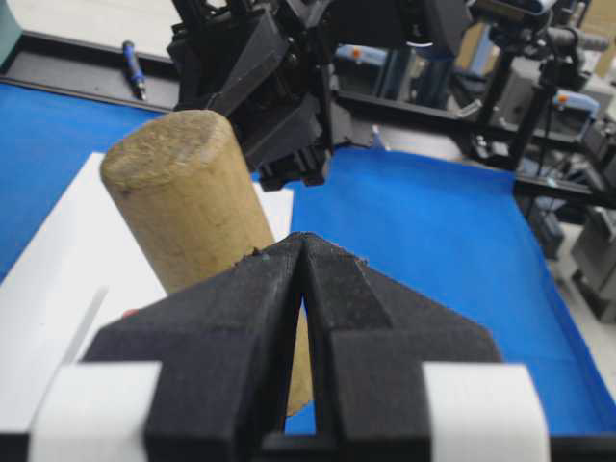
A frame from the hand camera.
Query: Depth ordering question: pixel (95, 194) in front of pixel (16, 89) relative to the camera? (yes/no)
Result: yes
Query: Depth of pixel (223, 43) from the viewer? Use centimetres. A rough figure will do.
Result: Pixel (223, 43) sits about 29 cm away.
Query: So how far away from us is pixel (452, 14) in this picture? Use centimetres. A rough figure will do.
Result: Approximately 34 cm.
